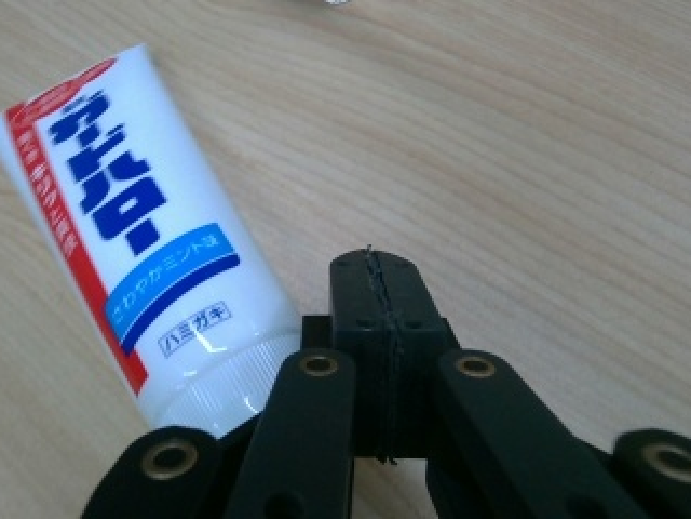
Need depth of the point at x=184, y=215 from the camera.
12.8 cm
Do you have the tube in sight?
Yes
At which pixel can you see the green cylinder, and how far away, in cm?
No green cylinder in view
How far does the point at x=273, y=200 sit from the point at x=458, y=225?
5.7 cm
